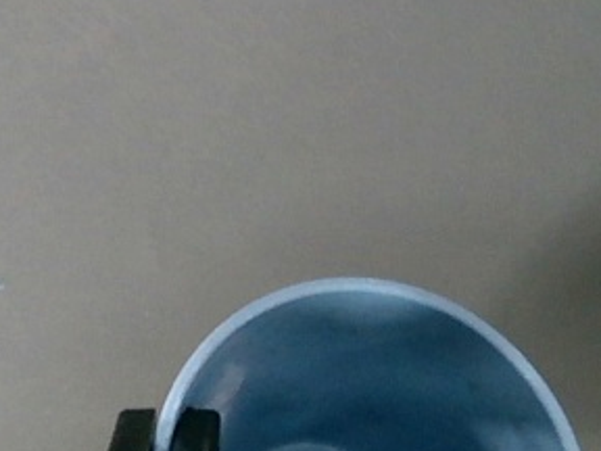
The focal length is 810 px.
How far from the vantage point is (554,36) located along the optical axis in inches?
10.63

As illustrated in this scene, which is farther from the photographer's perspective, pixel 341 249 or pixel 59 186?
pixel 59 186

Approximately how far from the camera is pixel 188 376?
0.508 ft

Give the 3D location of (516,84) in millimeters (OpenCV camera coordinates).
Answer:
(73, -48, 280)

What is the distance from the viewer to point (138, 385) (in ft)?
1.317

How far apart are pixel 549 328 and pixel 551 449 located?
16.0 centimetres

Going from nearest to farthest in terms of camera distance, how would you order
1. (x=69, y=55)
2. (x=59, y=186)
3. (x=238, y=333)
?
(x=238, y=333)
(x=69, y=55)
(x=59, y=186)

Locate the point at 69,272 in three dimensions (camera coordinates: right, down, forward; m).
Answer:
(-0.113, 0.023, 0.390)

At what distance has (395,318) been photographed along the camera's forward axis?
171 mm

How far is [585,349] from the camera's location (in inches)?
12.18

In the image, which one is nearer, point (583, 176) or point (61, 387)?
point (583, 176)

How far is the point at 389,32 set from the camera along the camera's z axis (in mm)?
289

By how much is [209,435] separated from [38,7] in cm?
24.8

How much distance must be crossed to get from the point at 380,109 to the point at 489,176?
0.149ft

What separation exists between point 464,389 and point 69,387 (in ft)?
0.967

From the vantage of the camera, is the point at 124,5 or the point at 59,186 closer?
the point at 124,5

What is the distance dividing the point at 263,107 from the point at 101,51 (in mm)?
77

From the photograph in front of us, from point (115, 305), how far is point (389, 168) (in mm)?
157

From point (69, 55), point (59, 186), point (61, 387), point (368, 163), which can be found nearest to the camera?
point (368, 163)

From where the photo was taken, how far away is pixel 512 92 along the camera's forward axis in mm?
282

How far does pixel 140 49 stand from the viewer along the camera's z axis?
32.7 cm

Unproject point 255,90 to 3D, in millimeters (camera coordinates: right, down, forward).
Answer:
(-18, -53, 316)

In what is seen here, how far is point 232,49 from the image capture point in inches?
12.31
